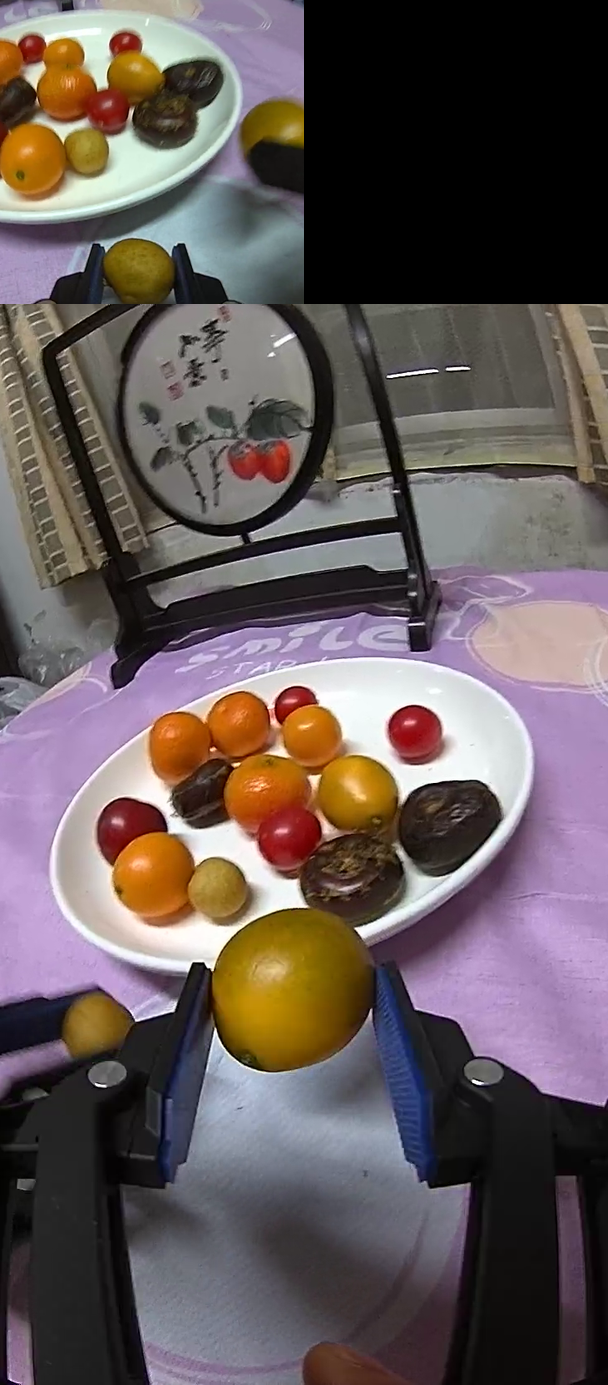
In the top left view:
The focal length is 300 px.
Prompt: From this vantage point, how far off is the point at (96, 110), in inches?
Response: 7.4 inches.

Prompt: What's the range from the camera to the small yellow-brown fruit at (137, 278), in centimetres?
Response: 9.8 centimetres.

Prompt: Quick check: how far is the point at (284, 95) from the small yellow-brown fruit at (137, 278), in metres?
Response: 0.234 metres.

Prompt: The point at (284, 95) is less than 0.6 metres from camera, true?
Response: Yes.

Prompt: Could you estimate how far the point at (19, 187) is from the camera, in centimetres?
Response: 14.3 centimetres.

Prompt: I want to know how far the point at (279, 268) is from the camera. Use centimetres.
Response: 14.7 centimetres.

